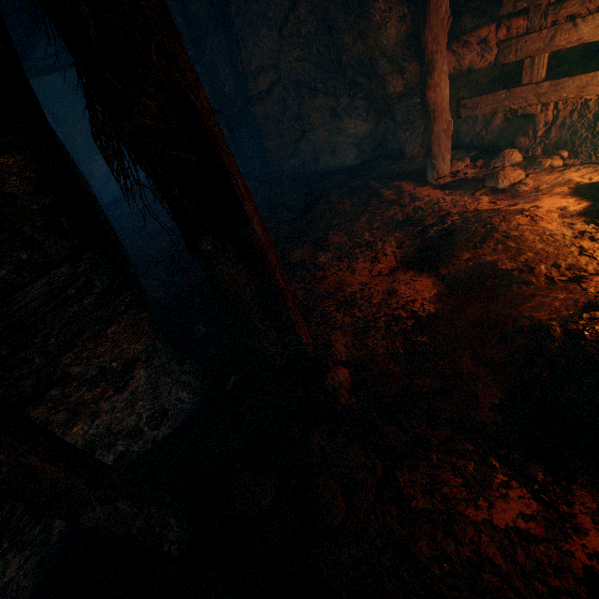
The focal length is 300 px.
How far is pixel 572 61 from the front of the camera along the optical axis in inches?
148

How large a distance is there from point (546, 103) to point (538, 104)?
3.0 inches

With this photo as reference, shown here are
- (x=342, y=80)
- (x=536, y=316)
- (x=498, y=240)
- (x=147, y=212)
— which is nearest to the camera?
(x=536, y=316)

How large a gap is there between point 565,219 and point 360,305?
2218mm

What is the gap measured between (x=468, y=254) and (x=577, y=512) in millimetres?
2255

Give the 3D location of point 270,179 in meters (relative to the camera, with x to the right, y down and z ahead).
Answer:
(-0.75, -3.06, 7.61)

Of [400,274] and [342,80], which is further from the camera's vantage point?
[342,80]

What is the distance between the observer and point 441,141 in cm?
455

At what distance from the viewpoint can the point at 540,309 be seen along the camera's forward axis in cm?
238

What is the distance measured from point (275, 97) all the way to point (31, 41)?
4952 millimetres

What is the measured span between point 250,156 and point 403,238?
226 inches

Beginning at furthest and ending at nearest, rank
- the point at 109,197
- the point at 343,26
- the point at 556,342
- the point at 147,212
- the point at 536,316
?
the point at 109,197
the point at 147,212
the point at 343,26
the point at 536,316
the point at 556,342

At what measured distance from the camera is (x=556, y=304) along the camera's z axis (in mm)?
2355

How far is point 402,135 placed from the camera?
576cm

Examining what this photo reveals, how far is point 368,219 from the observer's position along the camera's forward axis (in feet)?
15.2

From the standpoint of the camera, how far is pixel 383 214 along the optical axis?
467 centimetres

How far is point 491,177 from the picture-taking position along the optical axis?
417 centimetres

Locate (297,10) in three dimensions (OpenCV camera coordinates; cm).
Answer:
(-4, -503, 521)

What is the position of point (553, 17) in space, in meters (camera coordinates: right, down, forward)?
(2.81, -3.12, 3.31)

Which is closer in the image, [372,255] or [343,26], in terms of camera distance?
[372,255]

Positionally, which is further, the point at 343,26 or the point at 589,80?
the point at 343,26

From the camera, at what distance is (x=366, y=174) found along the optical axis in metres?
6.06

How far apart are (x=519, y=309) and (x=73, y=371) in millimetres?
3446
